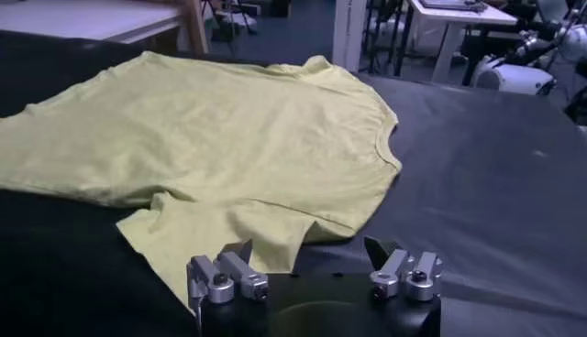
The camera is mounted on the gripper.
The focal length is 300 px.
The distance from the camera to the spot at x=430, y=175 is 37.0 cm.
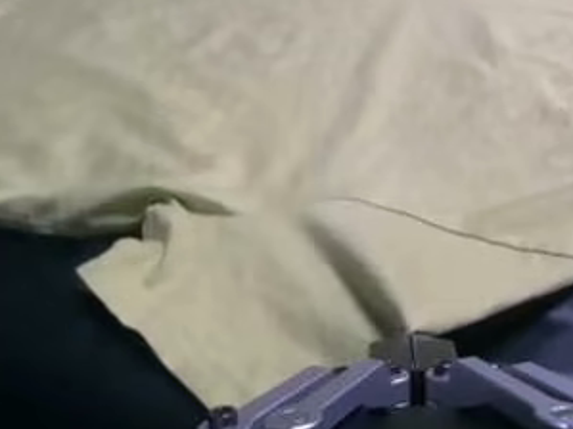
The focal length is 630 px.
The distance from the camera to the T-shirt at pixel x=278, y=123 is 39.1 cm.
